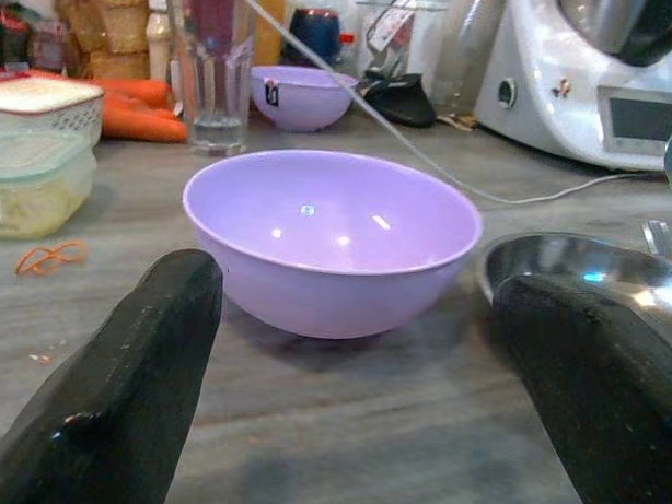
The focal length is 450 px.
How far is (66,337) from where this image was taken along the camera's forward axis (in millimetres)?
209

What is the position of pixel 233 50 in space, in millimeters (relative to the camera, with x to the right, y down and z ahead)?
(-94, -186, 406)

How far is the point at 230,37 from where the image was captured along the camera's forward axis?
39.4cm

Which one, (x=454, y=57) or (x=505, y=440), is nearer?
(x=505, y=440)

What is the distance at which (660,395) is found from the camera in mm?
60

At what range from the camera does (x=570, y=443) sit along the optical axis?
7.8 centimetres

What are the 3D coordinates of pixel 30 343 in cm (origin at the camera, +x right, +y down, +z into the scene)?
(-14.1, 4.3, 20.2)

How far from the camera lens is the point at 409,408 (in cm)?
19.3

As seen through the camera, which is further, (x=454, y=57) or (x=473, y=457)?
(x=454, y=57)

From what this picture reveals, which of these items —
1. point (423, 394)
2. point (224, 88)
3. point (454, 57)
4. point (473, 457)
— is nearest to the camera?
point (473, 457)

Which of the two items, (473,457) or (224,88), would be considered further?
(224,88)

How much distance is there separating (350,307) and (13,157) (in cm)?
24.4

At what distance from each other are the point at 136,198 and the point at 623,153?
54.6cm

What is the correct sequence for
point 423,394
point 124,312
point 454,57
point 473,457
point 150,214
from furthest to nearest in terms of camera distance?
1. point 454,57
2. point 150,214
3. point 423,394
4. point 473,457
5. point 124,312

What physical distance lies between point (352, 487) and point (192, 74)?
0.384m

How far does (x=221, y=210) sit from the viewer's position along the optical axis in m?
0.234

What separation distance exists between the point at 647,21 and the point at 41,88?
2.174 feet

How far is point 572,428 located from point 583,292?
25mm

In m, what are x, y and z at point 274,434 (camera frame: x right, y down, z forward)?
(-0.025, 0.072, 0.174)

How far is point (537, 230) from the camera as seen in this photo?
0.382 metres

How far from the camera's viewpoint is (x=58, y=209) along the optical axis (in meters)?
0.283

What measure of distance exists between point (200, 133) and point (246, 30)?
0.111m

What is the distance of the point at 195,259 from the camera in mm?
91
